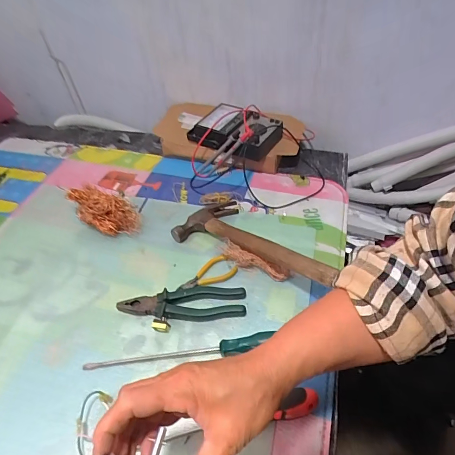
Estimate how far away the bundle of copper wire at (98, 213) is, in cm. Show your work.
Opposite edges: (67, 197), (140, 224)
Physical size across the view ≈ 14.7 cm
Size in the image = √((140 − 67)² + (224 − 197)²) = 78 px
Focal length ≈ 360 px
Depth = focal length × physical size ÷ size in the image = 360 × 14.7 ÷ 78 = 67.8 cm
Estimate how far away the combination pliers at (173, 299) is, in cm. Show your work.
Opposite edges: (116, 306), (245, 306)
Physical size across the view ≈ 20.0 cm
Size in the image = 245 − 116 = 129 px
Depth = focal length × physical size ÷ size in the image = 360 × 20.0 ÷ 129 = 55.8 cm
